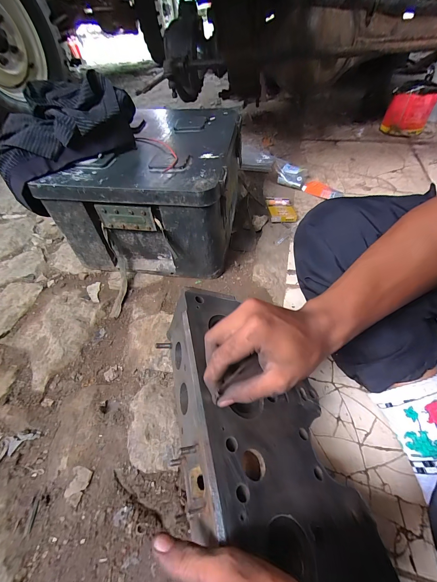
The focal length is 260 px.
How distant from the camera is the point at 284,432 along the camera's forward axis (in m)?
0.28

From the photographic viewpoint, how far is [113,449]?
0.37 metres

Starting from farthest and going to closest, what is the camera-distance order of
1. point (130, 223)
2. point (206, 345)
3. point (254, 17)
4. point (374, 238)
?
point (254, 17), point (130, 223), point (374, 238), point (206, 345)

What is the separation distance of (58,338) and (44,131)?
0.38 metres

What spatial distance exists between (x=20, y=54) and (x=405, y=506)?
1751 mm

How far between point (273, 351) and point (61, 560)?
36.1 cm

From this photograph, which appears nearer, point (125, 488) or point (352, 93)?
point (125, 488)

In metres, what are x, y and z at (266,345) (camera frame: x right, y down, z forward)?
(0.043, 0.050, 0.234)

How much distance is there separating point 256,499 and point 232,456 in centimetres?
3.6

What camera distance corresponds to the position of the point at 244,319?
249mm

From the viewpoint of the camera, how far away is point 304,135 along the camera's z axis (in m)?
1.10

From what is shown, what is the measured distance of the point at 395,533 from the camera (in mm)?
309

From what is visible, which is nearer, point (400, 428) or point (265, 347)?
point (265, 347)

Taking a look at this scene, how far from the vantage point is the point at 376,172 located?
2.820 ft

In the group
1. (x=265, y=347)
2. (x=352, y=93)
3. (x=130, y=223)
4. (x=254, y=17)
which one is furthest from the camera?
(x=352, y=93)

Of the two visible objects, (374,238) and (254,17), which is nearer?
(374,238)

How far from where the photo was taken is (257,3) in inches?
21.58

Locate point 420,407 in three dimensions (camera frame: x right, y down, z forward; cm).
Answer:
(24.6, 14.3, 31.5)

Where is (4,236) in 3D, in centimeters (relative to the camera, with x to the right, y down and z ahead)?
(-60.4, -15.4, 72.9)

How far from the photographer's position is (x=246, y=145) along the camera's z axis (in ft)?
3.42

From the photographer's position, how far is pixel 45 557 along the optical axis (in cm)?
30.7

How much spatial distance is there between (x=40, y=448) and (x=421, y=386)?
1.739 feet

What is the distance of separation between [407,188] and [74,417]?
102.3 cm
